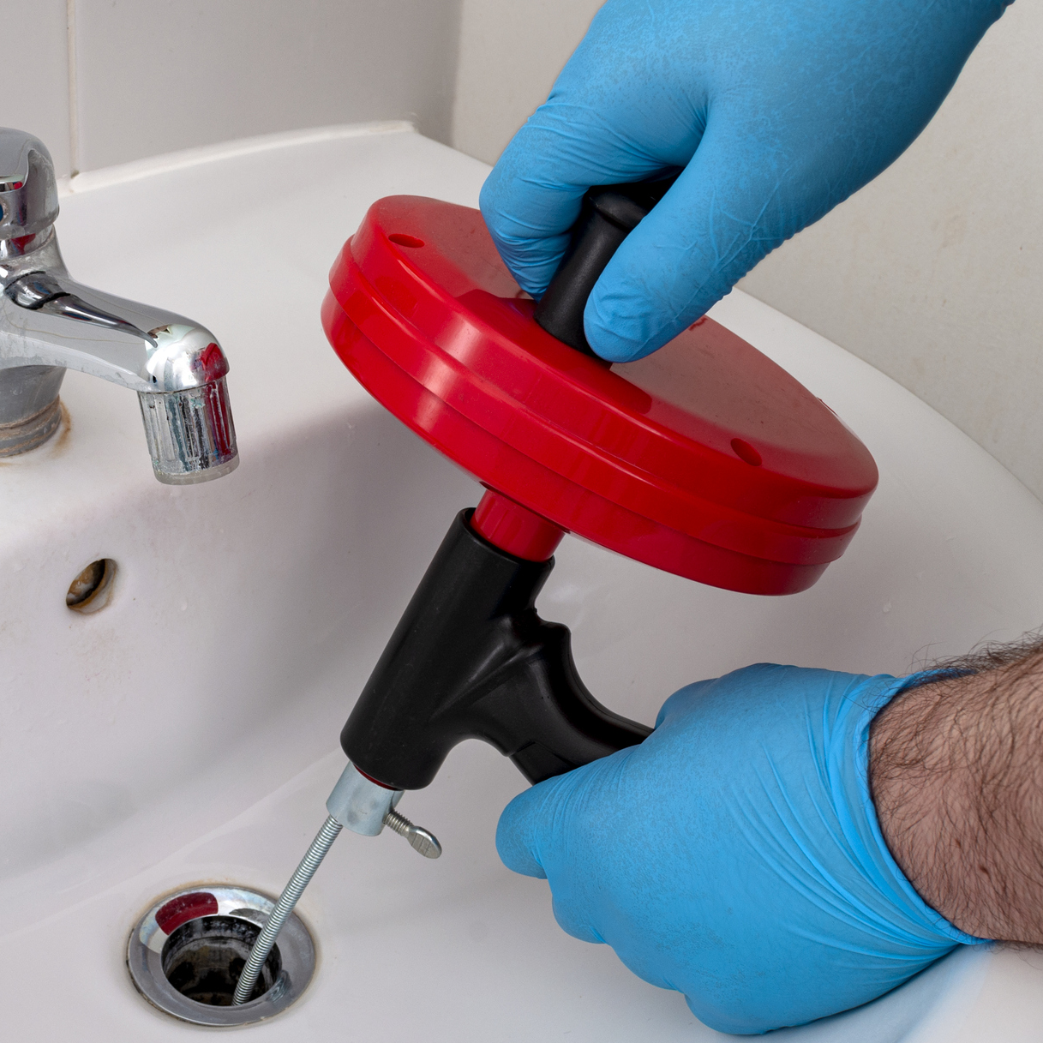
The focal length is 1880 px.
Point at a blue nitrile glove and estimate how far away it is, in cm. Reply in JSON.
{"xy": [738, 853], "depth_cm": 56.1}
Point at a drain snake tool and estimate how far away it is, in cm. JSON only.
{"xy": [548, 477], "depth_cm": 53.3}
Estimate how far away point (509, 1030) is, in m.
0.643
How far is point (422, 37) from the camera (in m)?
0.885
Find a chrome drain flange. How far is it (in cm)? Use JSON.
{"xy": [218, 955], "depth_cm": 69.0}
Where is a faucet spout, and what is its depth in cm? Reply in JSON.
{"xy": [38, 321], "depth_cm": 58.6}
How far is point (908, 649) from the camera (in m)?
0.668
